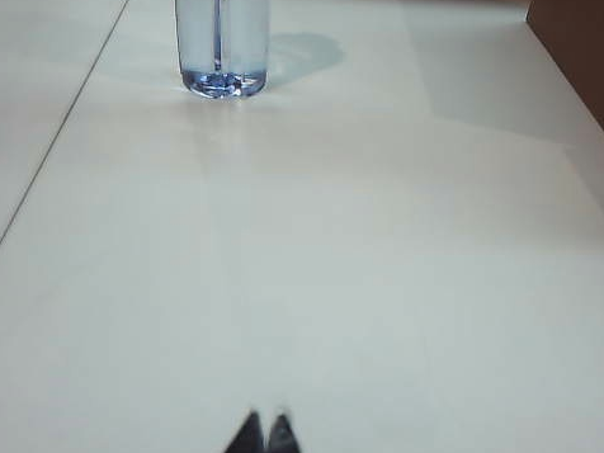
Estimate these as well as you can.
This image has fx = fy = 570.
Seen from the camera, the surface at <393, 4> lies at a depth of 57.0 centimetres.
Seen from the camera, the surface at <118, 48> lies at a depth of 45.5 centimetres.
Seen from the camera, the surface at <136, 130> lies at a depth of 37.4 centimetres.
